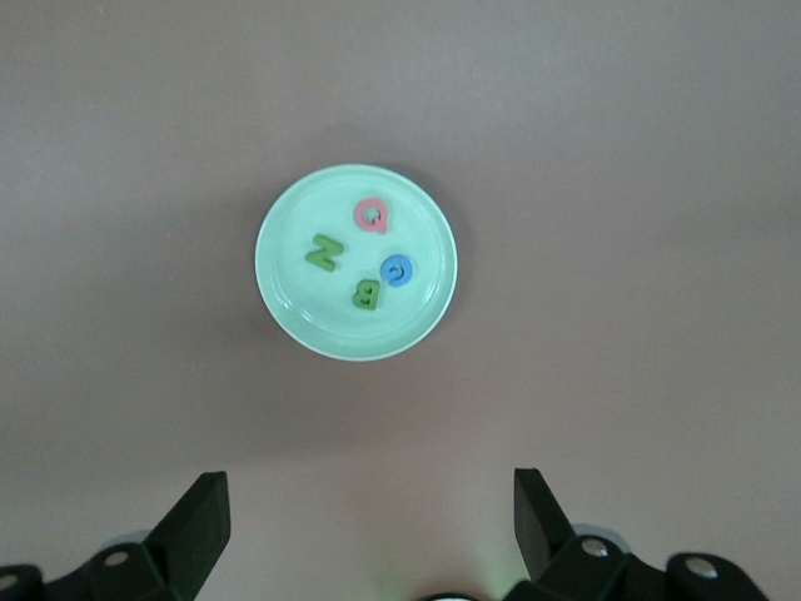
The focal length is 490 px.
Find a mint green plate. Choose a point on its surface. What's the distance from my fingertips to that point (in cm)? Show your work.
Where the fingertips would meet: pixel (371, 478), depth ~ 16.4 cm
Mint green plate: pixel (346, 318), depth ~ 51.3 cm
Ahead = object depth - fingertip depth = 51.3 - 16.4 = 34.9 cm
Right of the fingertips ~ -5.0 cm
Down from the fingertips ~ -4.3 cm
Straight-line distance = sqrt(ahead**2 + right**2 + down**2) = sqrt(34.9**2 + (-5.0)**2 + (-4.3)**2) = 35.5 cm
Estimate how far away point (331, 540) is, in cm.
62.0
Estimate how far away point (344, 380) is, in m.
0.543
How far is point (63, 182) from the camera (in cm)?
46.6
